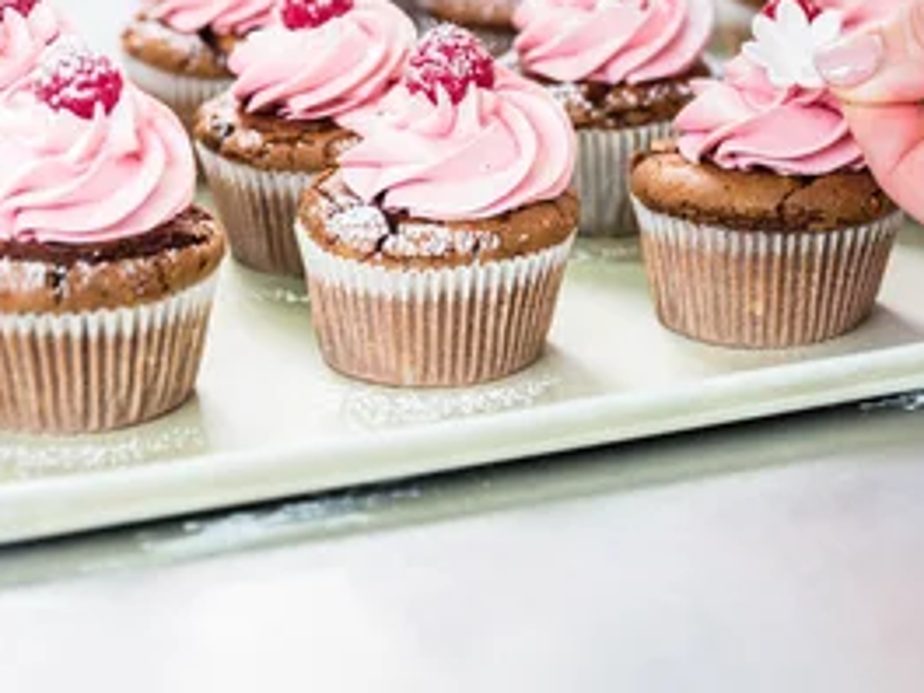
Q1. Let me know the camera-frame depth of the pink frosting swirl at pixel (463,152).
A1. 98.4 cm

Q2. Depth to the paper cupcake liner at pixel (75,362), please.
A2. 89.9 cm

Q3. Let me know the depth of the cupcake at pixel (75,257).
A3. 93.5 cm

